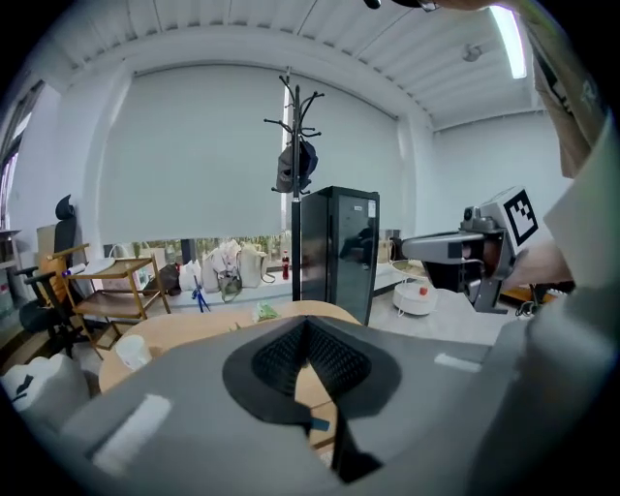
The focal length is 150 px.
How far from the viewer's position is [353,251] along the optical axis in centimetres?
84.0

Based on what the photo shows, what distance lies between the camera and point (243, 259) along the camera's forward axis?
101.5 cm

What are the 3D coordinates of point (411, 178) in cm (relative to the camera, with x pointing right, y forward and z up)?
(149.9, 175.4, 97.1)

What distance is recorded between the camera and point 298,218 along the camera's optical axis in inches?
30.35

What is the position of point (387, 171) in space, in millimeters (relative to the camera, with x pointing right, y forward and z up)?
(1067, 1708, 994)

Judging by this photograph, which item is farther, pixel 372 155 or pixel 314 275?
pixel 372 155

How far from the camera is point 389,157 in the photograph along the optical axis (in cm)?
171.2

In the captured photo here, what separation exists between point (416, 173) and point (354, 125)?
3.614 feet

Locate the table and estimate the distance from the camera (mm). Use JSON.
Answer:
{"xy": [195, 330], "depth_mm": 459}

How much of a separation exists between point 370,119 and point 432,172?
1.430 meters

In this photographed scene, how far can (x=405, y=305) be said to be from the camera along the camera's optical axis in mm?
1230

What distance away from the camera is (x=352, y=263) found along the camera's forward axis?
33.50 inches

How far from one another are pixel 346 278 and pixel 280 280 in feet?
1.890

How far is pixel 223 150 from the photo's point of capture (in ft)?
3.234

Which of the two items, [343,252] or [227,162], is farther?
[227,162]

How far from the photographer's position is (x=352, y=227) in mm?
813

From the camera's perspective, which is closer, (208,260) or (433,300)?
(208,260)

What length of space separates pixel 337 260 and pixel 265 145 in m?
1.141
